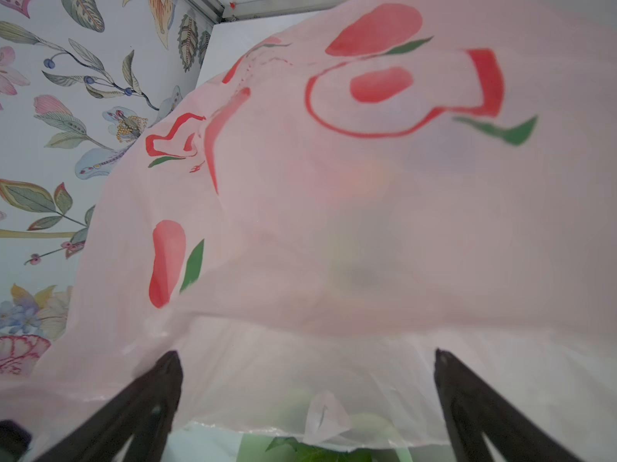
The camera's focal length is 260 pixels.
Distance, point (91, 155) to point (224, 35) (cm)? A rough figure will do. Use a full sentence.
A straight line from point (91, 155) to point (224, 35) would be 32 cm long.

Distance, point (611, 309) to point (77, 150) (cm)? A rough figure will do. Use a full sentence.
A straight line from point (611, 309) to point (77, 150) would be 68 cm long.

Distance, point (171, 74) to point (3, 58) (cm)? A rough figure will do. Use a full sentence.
A straight line from point (171, 74) to point (3, 58) would be 23 cm long.

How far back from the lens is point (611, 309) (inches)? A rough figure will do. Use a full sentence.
In camera coordinates, point (611, 309) has a depth of 7 in.

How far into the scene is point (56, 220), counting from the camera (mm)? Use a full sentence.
In this image, the depth of point (56, 220) is roughly 453 mm.

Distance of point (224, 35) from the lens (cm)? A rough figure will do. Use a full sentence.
From where the picture was taken, point (224, 35) is about 46 cm away.

